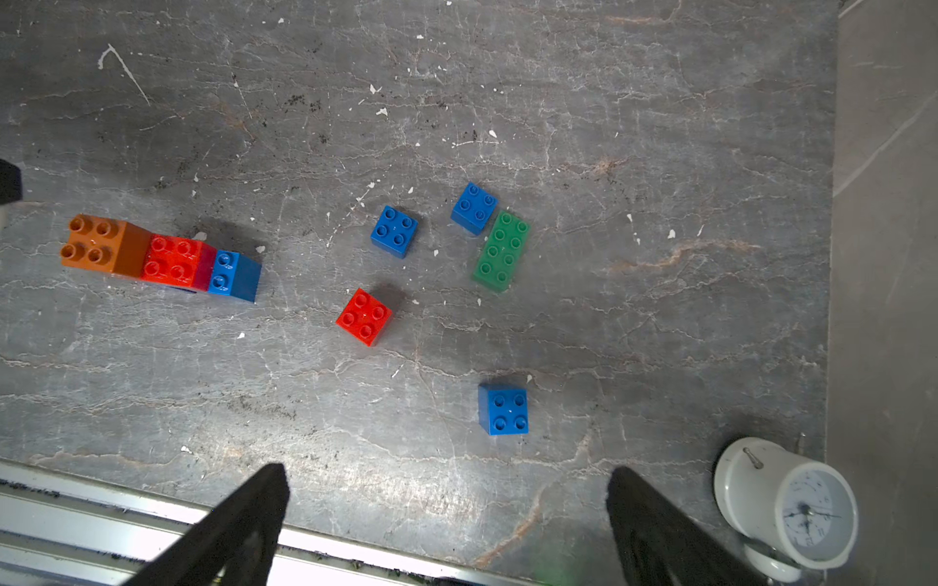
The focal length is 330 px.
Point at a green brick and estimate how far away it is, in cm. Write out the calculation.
Location: (502, 251)
Edges: (487, 287), (517, 216)
Apparent size = √((517 − 487)² + (287 − 216)²) = 77 px
True size ≈ 6.8 cm
Depth = focal length × true size / apparent size = 330 × 6.8 / 77 = 29.1 cm
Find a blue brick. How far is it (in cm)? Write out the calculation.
Location: (394, 231)
Edges: (385, 250), (403, 213)
Apparent size = √((403 − 385)² + (250 − 213)²) = 41 px
True size ≈ 3.5 cm
Depth = focal length × true size / apparent size = 330 × 3.5 / 41 = 28.2 cm
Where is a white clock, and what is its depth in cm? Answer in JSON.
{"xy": [792, 512], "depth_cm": 26.2}
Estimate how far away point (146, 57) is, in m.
0.31
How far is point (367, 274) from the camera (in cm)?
30.0
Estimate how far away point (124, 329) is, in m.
0.27
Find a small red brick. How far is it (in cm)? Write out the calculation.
Location: (364, 316)
Edges: (347, 305), (382, 329)
Apparent size = √((382 − 347)² + (329 − 305)²) = 42 px
True size ≈ 3.3 cm
Depth = focal length × true size / apparent size = 330 × 3.3 / 42 = 25.9 cm
